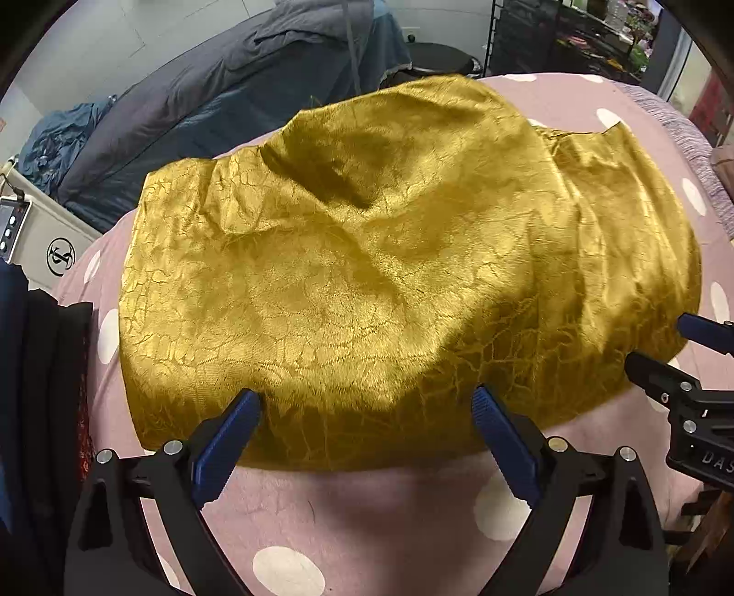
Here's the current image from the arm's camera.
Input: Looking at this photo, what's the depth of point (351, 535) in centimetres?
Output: 16.0
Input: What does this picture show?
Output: A camera view past gripper fingers of a shiny gold cloth spread on a pink covering with white spots, with a dark cover and some clutter in the background.
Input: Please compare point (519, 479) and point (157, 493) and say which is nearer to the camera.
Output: point (157, 493)
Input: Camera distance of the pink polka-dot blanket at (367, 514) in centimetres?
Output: 16.3
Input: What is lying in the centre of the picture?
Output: A piece of shiny, crinkled fabric
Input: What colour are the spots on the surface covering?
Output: White
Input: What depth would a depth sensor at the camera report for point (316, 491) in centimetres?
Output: 17.3
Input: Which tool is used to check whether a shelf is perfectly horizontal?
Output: A spirit level
